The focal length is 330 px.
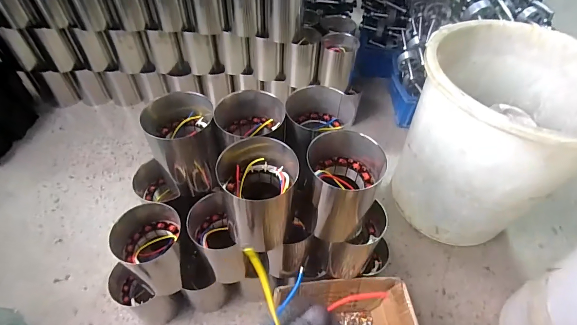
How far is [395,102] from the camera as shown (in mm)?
1272

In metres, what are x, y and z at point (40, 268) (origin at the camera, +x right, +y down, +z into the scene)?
(-0.641, 0.273, 0.847)

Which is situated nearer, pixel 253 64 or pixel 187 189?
pixel 187 189

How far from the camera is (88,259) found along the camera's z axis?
0.862 metres

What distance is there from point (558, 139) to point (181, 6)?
0.998 meters

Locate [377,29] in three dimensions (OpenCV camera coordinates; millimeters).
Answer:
(365, -549, 1349)

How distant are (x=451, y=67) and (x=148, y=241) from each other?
0.854 metres

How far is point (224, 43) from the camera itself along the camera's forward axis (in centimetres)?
110.0

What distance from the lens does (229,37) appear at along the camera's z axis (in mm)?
1079

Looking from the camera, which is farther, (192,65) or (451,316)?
(192,65)

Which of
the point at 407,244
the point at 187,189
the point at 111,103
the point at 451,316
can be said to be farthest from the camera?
the point at 111,103

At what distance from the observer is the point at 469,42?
0.828 metres

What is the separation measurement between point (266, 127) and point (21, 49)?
102.1cm

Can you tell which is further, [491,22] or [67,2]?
[67,2]

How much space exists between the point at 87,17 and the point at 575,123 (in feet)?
4.560

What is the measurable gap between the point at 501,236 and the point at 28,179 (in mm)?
1437

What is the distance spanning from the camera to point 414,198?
88.9 centimetres

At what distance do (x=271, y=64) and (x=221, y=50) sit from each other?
0.179m

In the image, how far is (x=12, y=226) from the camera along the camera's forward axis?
91.3cm

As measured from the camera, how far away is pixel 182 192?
0.659m

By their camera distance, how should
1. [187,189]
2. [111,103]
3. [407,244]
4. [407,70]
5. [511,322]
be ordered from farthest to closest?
[111,103] → [407,70] → [407,244] → [511,322] → [187,189]

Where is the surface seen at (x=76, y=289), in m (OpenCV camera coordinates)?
(-0.530, 0.318, 0.819)

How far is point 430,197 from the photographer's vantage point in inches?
32.95
